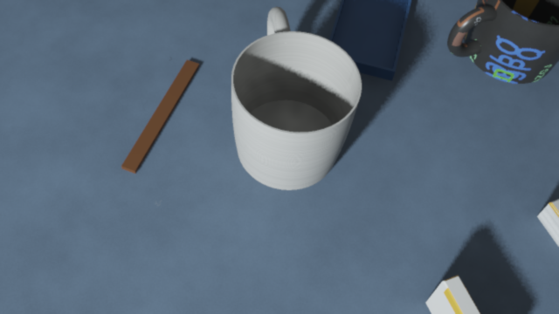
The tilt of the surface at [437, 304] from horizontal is 90 deg.
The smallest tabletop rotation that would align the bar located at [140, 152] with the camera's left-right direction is 69 deg.
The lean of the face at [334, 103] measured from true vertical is 5 deg.
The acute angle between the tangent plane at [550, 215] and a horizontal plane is 90 deg.
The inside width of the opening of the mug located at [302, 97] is 71 mm.
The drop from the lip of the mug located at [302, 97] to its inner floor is 61 mm.
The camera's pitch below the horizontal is 58 deg.
